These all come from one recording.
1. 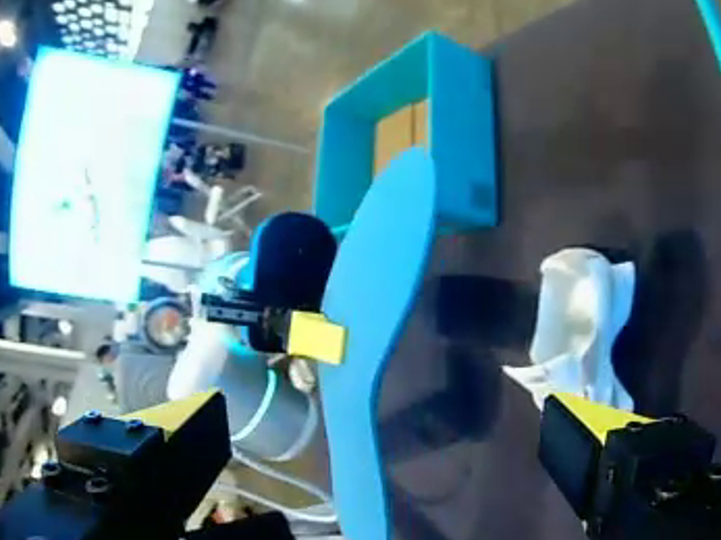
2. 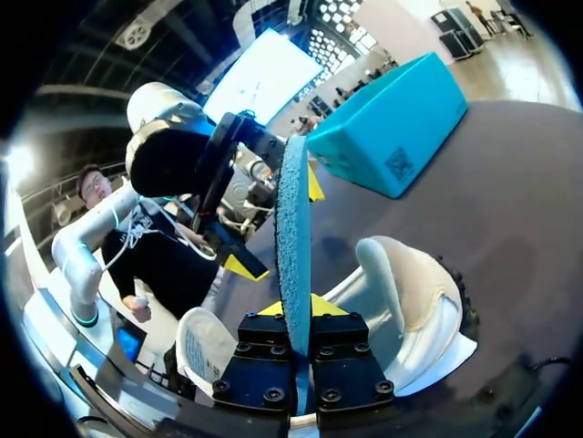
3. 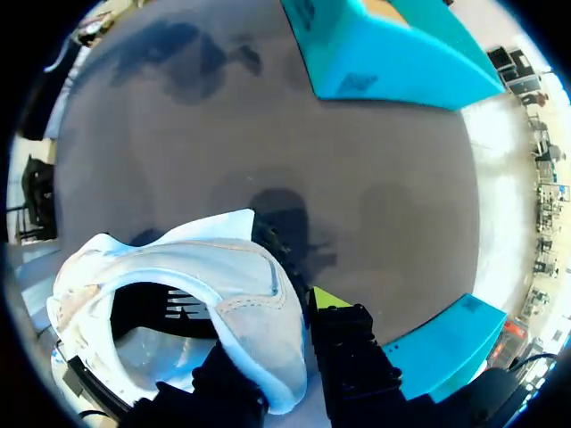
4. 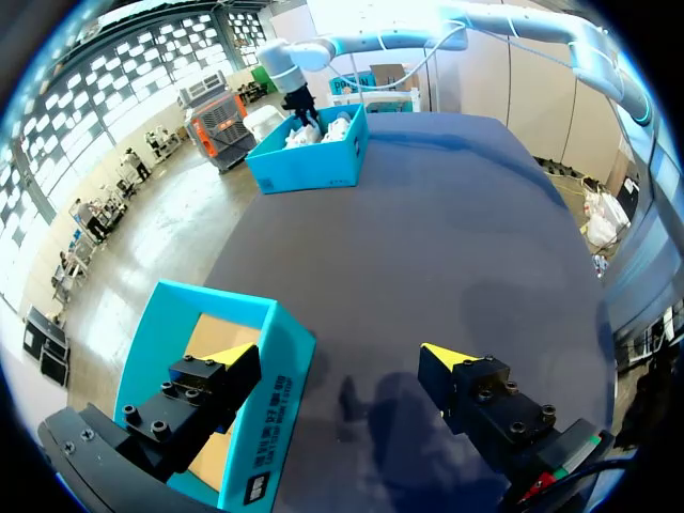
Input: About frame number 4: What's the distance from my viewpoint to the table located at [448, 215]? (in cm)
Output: 45.6 centimetres.
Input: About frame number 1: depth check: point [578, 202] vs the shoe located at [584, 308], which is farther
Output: Point [578, 202].
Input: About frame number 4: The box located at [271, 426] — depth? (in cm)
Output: 22.3 centimetres.
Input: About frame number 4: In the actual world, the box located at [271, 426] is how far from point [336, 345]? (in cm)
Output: 16.6 centimetres.
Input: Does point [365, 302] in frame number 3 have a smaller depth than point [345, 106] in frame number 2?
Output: Yes.
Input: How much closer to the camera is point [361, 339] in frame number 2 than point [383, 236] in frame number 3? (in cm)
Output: 16.3 centimetres.
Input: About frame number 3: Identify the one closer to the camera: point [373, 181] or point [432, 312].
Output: Point [373, 181].
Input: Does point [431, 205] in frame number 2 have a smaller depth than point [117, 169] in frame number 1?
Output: Yes.
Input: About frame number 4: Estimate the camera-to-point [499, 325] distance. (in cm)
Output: 29.5 centimetres.
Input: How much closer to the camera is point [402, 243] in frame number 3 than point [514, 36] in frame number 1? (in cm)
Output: 39.9 centimetres.
